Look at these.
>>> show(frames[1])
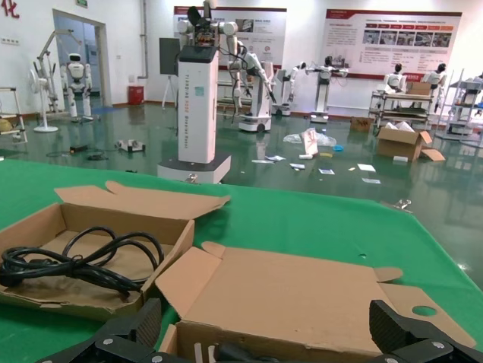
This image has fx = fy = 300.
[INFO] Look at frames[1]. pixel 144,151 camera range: 413 cm
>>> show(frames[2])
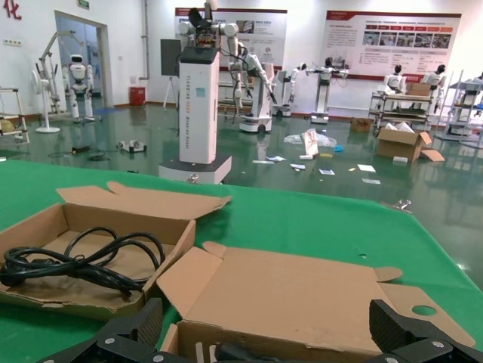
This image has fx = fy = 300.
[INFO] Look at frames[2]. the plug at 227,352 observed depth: 26 cm
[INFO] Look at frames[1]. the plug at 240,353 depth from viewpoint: 26 cm
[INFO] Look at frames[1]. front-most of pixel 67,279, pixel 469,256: pixel 67,279
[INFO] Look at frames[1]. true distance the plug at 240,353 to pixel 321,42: 676 cm
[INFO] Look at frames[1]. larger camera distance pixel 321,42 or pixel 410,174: pixel 321,42
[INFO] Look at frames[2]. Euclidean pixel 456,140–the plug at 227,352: 690 cm
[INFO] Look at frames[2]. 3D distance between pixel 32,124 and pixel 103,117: 133 cm
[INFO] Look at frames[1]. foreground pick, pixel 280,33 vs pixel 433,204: pixel 433,204
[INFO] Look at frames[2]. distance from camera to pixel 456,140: 568 cm
